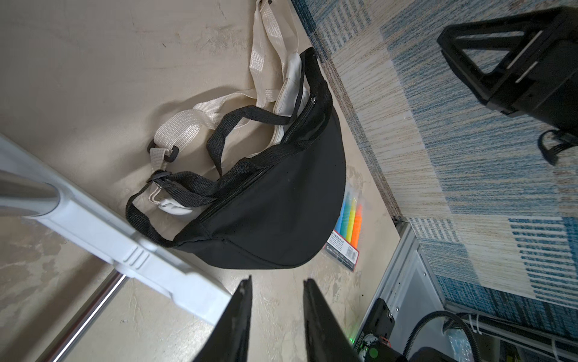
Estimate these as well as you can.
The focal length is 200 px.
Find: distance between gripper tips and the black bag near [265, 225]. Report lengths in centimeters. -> 16.5cm
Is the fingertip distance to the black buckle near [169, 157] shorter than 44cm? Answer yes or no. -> yes
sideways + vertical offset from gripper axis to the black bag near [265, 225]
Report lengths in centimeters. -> left by 1.8cm, then down by 8.2cm
